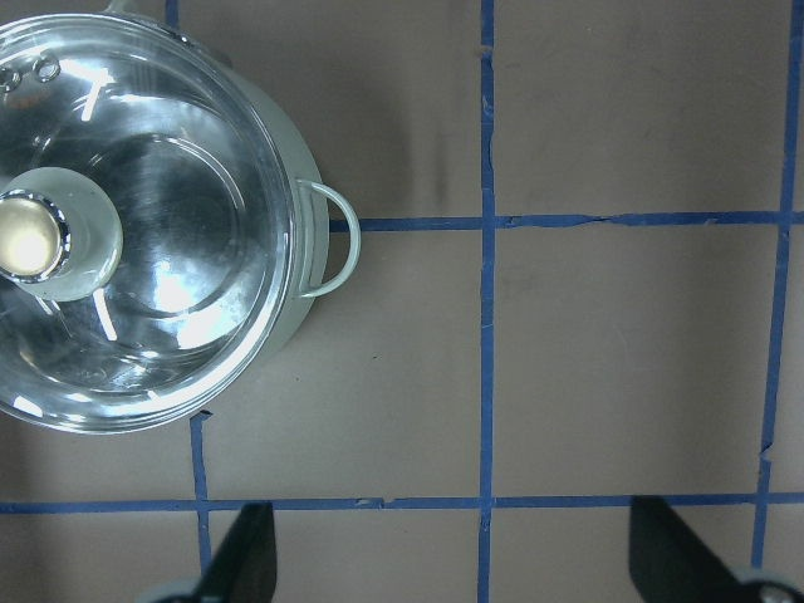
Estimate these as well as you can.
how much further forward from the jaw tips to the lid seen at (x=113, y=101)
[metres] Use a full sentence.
The along-axis distance from the fingertips to the lid seen at (x=113, y=101) works out to 0.232 metres.
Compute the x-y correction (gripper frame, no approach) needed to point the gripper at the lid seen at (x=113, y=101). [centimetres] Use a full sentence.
To center the lid seen at (x=113, y=101) on the tool axis, the gripper moves 20.2 centimetres left and 16.8 centimetres up.
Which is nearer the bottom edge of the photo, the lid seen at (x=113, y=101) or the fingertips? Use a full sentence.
The fingertips are nearer the bottom of the photo than the lid seen at (x=113, y=101).
